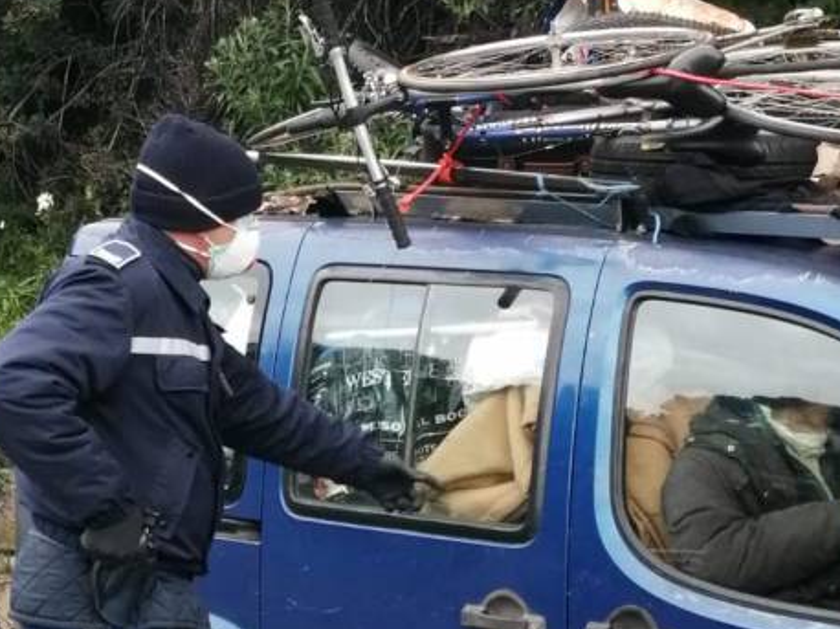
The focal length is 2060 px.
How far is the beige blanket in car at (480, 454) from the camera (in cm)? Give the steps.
Endpoints: (488, 391), (488, 525)
Physical span ≈ 29.7 cm
Span in pixels = 525 - 391 = 134 px
Depth = focal length · physical span / span in pixels = 2060 · 29.7 / 134 = 456.6 cm
